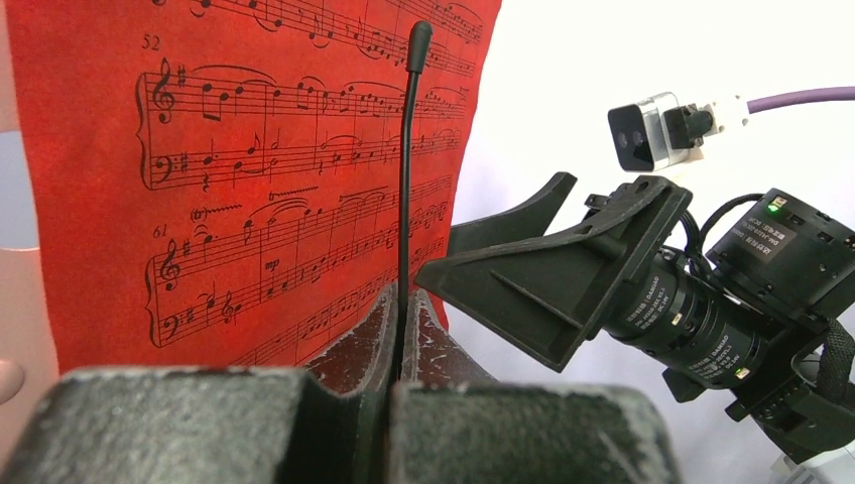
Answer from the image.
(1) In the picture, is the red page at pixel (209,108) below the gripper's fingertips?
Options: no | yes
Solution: no
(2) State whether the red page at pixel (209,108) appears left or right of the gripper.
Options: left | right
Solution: left
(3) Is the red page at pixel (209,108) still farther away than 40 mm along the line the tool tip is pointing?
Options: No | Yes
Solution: No
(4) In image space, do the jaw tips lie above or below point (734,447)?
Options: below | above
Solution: above
